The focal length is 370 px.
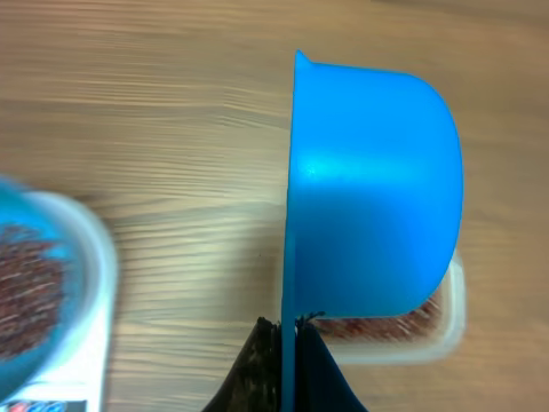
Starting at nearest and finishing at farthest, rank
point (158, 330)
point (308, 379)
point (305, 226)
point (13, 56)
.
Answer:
point (308, 379), point (305, 226), point (158, 330), point (13, 56)

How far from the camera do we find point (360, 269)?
0.328ft

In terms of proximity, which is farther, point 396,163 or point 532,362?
point 532,362

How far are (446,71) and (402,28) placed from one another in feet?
0.24

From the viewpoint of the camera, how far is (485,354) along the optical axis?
383 mm

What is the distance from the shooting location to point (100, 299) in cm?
33.2

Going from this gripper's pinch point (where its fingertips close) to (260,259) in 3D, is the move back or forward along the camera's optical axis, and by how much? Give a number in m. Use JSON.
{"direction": "forward", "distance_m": 0.281}

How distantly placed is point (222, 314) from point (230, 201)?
111 mm

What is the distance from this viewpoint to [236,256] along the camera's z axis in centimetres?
37.4

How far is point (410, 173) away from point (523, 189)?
0.41 meters

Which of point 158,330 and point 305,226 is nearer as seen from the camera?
point 305,226

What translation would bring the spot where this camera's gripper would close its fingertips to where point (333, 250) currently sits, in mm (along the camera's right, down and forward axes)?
(11, -23, 4)

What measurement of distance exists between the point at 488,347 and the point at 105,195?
0.43 meters

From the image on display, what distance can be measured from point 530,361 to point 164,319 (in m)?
0.39

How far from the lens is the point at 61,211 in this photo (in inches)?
12.88

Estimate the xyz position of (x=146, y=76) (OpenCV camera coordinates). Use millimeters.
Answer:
(-133, -136, 393)

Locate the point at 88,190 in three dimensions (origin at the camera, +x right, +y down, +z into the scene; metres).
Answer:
(-0.181, -0.015, 0.371)

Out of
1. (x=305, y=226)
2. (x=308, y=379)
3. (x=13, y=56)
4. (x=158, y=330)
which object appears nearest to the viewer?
(x=308, y=379)

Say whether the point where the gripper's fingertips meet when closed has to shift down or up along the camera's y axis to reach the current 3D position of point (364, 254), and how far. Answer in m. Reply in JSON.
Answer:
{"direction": "up", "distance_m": 0.021}

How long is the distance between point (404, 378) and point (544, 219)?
24.5 centimetres

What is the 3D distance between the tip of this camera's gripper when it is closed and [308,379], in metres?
0.03

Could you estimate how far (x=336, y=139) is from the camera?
100 millimetres

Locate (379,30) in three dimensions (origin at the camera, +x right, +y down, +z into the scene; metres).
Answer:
(0.124, -0.207, 0.428)

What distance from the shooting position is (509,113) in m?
0.43

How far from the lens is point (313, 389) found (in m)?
0.06

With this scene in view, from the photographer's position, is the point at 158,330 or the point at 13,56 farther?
the point at 13,56

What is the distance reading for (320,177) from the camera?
98 mm
